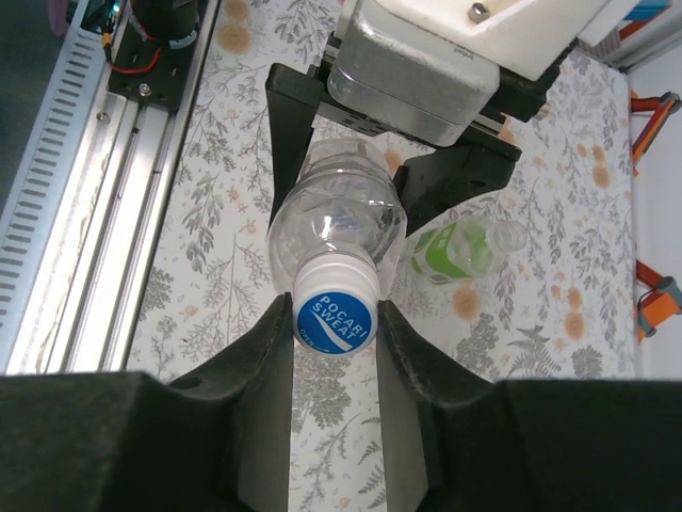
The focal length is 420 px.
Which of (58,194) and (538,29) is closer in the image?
(538,29)

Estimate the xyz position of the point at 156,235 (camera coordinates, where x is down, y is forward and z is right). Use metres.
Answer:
(-0.020, 0.427, -0.191)

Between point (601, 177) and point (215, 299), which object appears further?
point (601, 177)

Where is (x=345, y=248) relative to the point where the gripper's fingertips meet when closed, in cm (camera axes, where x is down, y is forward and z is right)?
(-2.2, 1.2, 0.3)

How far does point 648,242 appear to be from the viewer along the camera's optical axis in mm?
713

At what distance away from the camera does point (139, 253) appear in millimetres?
418

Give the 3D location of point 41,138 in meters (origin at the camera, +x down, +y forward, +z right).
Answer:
(-0.113, 0.403, -0.294)

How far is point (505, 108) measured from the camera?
0.390ft

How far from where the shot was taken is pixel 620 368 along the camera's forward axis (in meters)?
0.634

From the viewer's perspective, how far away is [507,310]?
57.4cm

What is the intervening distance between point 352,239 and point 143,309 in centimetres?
31.8

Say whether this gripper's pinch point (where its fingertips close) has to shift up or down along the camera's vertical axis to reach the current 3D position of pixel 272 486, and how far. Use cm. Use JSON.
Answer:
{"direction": "down", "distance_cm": 2.8}

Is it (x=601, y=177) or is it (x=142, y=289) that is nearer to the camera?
(x=142, y=289)

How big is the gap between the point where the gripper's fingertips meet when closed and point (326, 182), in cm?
6.2

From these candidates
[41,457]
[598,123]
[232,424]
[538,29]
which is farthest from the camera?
[598,123]

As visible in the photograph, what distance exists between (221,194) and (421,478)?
433 mm

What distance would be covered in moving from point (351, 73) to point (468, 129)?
0.077 metres

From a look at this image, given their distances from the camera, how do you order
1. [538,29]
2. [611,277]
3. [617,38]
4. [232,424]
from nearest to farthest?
[232,424] < [538,29] < [611,277] < [617,38]

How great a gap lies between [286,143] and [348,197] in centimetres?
4.2

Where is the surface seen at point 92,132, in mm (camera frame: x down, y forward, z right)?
(-123, 421, -254)

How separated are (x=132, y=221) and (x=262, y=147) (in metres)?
0.163

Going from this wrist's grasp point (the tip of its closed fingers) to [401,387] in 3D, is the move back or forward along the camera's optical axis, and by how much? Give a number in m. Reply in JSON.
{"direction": "back", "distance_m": 0.073}

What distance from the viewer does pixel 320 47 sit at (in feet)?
1.771

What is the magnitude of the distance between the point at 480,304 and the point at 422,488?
52.0cm

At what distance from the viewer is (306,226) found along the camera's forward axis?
0.173 metres

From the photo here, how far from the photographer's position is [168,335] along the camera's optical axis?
0.414 meters

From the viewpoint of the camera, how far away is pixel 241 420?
5.8 cm
